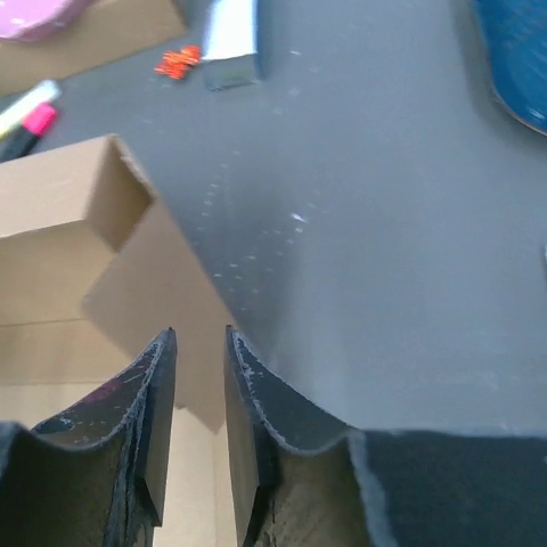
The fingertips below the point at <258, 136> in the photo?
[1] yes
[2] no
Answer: 1
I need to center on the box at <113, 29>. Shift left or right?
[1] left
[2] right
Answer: 1
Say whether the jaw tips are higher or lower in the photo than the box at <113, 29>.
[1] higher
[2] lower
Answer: 2
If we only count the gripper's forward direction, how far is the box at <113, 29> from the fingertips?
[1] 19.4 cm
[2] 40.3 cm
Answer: 2
